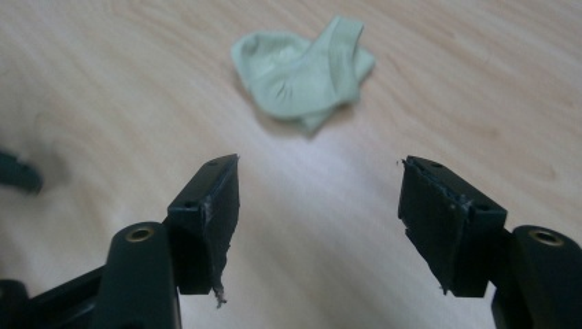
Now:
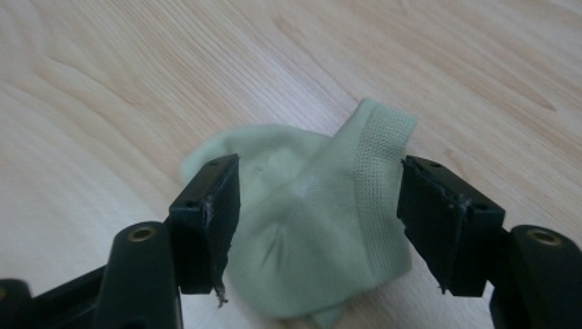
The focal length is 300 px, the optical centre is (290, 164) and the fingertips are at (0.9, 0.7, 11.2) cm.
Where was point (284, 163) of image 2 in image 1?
[289, 55]
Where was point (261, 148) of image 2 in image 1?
[275, 45]
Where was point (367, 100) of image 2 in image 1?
[335, 19]
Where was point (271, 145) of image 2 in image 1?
[281, 44]
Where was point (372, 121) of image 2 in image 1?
[338, 28]
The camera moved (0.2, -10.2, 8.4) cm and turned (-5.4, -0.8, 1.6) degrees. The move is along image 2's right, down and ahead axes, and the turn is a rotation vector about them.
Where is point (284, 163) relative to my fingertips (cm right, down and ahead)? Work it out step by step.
In image 1: (289, 55)
Lens distortion: small
Corrected for the turn = (289, 55) rotated by (5.4, 0.8, -1.6) degrees = (290, 22)
Disparity in y = 22 - 163 = -141 px
Pixels from centre = 22 - 164 = -142 px
Depth = (focal length * move down - pixels from centre * move ahead) / disparity = (300 * (-10.2) - (-142) * 8.4) / (-141) = (-3060 - (-1192.8)) / (-141) = -1867.2 / (-141) = 13.2 cm
Right of the camera = (x - centre x) * depth / focal length = (284 - 290) * 13.2 / 300 = -0.3 cm
Down from the camera = (y - centre y) * depth / focal length = (163 - 164) * 13.2 / 300 = 0.0 cm
From the fingertips = (right, down, depth) - fingertips = (-0.3, 0.0, 13.2) - (0.9, 0.7, 11.2) = (-1.2, -0.7, 2.0) cm
Is that point where the fingertips would close? no
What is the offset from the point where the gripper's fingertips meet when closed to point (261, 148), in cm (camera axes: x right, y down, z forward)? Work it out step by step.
In image 1: (275, 45)
Lens distortion: small
Corrected for the turn = (275, 45) rotated by (5.4, 0.8, -1.6) degrees = (275, 11)
Disparity in y = 11 - 148 = -137 px
Pixels from centre = 11 - 164 = -153 px
Depth = (focal length * move down - pixels from centre * move ahead) / disparity = (300 * (-10.2) - (-153) * 8.4) / (-137) = (-3060 - (-1285.2)) / (-137) = -1774.8 / (-137) = 13.0 cm
Right of the camera = (x - centre x) * depth / focal length = (261 - 290) * 13.0 / 300 = -1.3 cm
Down from the camera = (y - centre y) * depth / focal length = (148 - 164) * 13.0 / 300 = -0.7 cm
From the fingertips = (right, down, depth) - fingertips = (-1.3, -0.7, 13.0) - (0.9, 0.7, 11.2) = (-2.2, -1.4, 1.8) cm
Is that point where the fingertips would close? no
